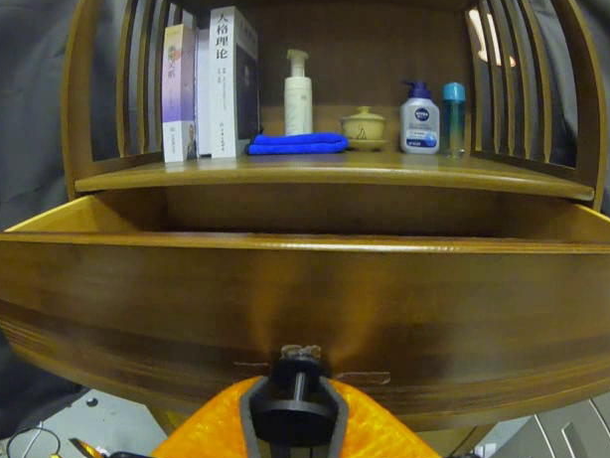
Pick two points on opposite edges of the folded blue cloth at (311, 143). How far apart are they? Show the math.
Real size: about 13.3 cm
Edge pixels: (249, 145), (348, 143)
Size in the image = sqrt((348 - 249)^2 + (145 - 143)^2) = 99 px
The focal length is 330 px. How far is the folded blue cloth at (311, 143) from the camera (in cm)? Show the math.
Distance from the camera = focal length * real size / size in the image = 330 * 13.3 / 99 = 44.3 cm
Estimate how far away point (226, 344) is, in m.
0.151
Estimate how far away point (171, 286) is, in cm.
14.0
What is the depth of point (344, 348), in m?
0.145
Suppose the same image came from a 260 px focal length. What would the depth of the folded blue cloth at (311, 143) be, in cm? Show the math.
Distance from the camera = focal length * real size / size in the image = 260 * 13.3 / 99 = 34.9 cm
